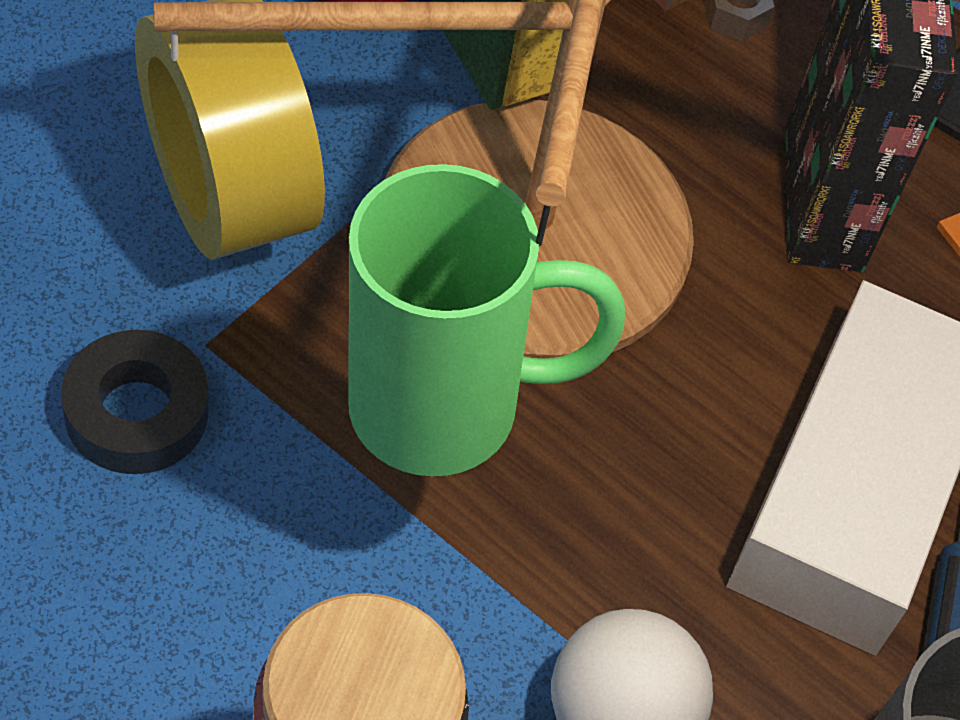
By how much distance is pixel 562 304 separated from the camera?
93.3 centimetres

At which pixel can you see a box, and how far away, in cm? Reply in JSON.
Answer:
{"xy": [862, 475], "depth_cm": 85.8}

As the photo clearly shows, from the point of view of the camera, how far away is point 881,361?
2.928ft

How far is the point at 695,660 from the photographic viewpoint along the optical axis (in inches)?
31.15

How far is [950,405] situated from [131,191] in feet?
1.323

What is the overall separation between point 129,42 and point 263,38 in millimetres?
194

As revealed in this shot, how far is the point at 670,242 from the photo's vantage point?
96.0 cm

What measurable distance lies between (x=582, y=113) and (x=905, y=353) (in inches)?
8.42

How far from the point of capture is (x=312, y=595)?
0.852 metres

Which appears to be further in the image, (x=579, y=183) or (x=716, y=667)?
(x=579, y=183)

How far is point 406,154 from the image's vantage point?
3.187ft

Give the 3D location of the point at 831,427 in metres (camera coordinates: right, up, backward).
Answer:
(0.156, -0.030, -0.870)

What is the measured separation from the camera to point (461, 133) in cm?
98.3

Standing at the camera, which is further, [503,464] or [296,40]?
[296,40]

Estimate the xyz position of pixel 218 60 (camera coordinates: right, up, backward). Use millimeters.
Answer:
(-111, 127, -829)

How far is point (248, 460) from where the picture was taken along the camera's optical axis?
88.5 centimetres

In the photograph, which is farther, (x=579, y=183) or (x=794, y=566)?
(x=579, y=183)

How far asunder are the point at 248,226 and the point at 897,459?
303 mm
